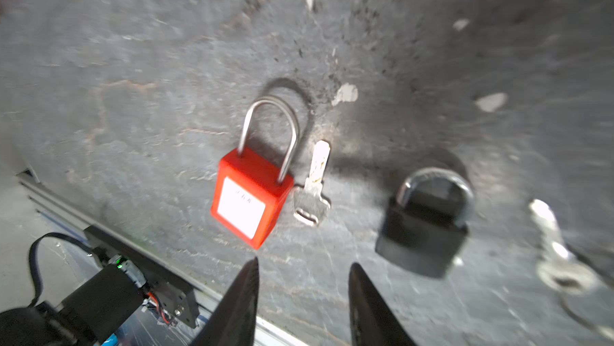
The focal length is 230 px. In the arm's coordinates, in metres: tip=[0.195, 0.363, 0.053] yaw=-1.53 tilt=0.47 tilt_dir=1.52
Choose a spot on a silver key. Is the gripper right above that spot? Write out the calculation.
Silver key: at (311, 206)
Going straight down, the gripper lands at: (333, 208)
Error right in the picture ≈ -0.013 m
Error up in the picture ≈ -0.003 m
Picture right, in the arm's axes = (cos(yaw), sin(yaw)) = (cos(-1.53), sin(-1.53)) = (0.041, -0.999)
Picture up, in the arm's axes = (-sin(yaw), cos(yaw)) = (0.999, 0.041)
Move = error right × picture right + error up × picture up = -0.013 × (0.041, -0.999) + (-0.003) × (0.999, 0.041) = (-0.004, 0.013) m
Goal = tip + move = (0.195, 0.363) + (-0.004, 0.013) = (0.191, 0.376) m
Length of the move = √((-0.004)² + 0.013²) = 0.014 m
Lined up (within 0.02 m)? 0.014 < 0.02, so yes
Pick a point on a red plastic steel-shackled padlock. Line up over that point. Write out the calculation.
Red plastic steel-shackled padlock: at (252, 187)
Going straight down, the gripper lands at: (333, 208)
Error right in the picture ≈ -0.038 m
Error up in the picture ≈ 0.015 m
Picture right, in the arm's axes = (cos(yaw), sin(yaw)) = (cos(-1.53), sin(-1.53)) = (0.041, -0.999)
Picture up, in the arm's axes = (-sin(yaw), cos(yaw)) = (0.999, 0.041)
Move = error right × picture right + error up × picture up = -0.038 × (0.041, -0.999) + 0.015 × (0.999, 0.041) = (0.013, 0.039) m
Goal = tip + move = (0.195, 0.363) + (0.013, 0.039) = (0.208, 0.402) m
Length of the move = √(0.013² + 0.039²) = 0.041 m
Lined up to begin with (within 0.02 m)? 0.041 ≥ 0.02, so no
